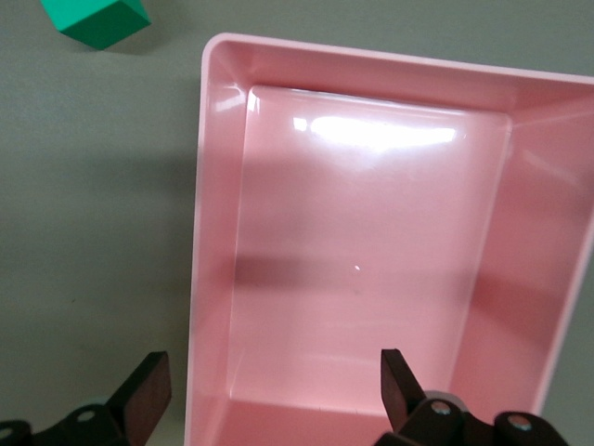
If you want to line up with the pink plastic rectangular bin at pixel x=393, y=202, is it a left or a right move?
right

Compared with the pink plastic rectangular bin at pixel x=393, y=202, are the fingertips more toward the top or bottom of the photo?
bottom

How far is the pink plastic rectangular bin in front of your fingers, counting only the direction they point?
6.0 inches

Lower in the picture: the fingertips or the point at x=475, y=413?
the point at x=475, y=413

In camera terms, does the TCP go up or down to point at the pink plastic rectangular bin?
up

